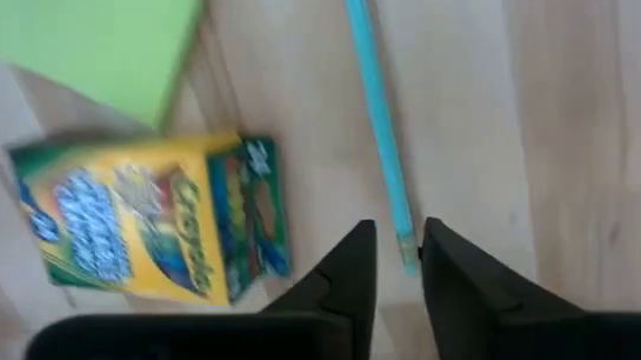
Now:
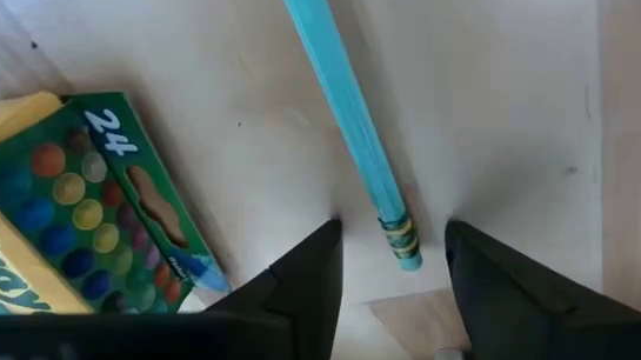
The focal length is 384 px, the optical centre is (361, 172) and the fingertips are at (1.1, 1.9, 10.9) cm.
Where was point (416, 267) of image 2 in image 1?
[415, 277]
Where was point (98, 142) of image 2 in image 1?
[251, 165]
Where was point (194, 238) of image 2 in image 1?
[280, 233]
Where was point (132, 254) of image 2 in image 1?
[245, 235]
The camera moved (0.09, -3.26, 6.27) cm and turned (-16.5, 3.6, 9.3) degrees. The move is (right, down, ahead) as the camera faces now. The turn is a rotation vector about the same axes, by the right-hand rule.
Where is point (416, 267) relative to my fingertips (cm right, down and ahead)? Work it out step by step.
Match in image 1: (415, 277)
Lens distortion: small
With the camera's turn undone = (415, 277) rotated by (16.5, -3.6, -9.3) degrees = (396, 156)
Shift in y = 156 - 267 = -111 px
Pixels from centre = 156 - 172 = -16 px
Depth = (focal length × move down - pixels from centre × move ahead) / shift = (384 × (-3.26) - (-16) × 6.27) / (-111) = (-1251.84 - (-100.32)) / (-111) = -1151.52 / (-111) = 10.4 cm
Right of the camera = (x - centre x) × depth / focal length = (416 - 361) × 10.4 / 384 = 1.5 cm
Down from the camera = (y - centre y) × depth / focal length = (267 - 172) × 10.4 / 384 = 2.6 cm
From the fingertips = (right, down, depth) - fingertips = (1.5, 2.6, 10.4) - (1.1, 1.9, 10.9) = (0.4, 0.7, -0.5) cm
Between the fingers? yes
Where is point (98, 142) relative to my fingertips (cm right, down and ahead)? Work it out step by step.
Match in image 1: (251, 165)
Lens distortion: small
With the camera's turn undone = (251, 165) rotated by (16.5, -3.6, -9.3) degrees = (210, 71)
Shift in x = 210 - 98 = 112 px
Pixels from centre = 210 - 361 = -151 px
Depth = (focal length × move right - pixels from centre × move ahead) / shift = (384 × 0.09 - (-151) × 6.27) / 112 = (34.56 - (-946.77)) / 112 = 981.33 / 112 = 8.8 cm
Right of the camera = (x - centre x) × depth / focal length = (98 - 361) × 8.8 / 384 = -6.0 cm
Down from the camera = (y - centre y) × depth / focal length = (142 - 172) × 8.8 / 384 = -0.7 cm
From the fingertips = (right, down, depth) - fingertips = (-6.0, -0.7, 8.8) - (1.1, 1.9, 10.9) = (-7.1, -2.6, -2.1) cm
Between the fingers? no
